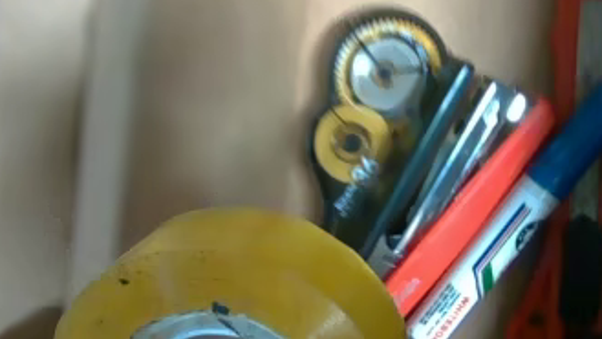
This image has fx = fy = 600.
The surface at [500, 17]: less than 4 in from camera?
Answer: no
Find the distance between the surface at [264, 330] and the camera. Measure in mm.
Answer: I'd say 87 mm.
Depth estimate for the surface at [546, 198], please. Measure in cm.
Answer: Maybe 19.1 cm.
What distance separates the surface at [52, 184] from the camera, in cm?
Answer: Approximately 28.0 cm.
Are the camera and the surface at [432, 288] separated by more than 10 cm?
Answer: yes
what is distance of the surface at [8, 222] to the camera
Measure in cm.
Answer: It's 28.9 cm away.
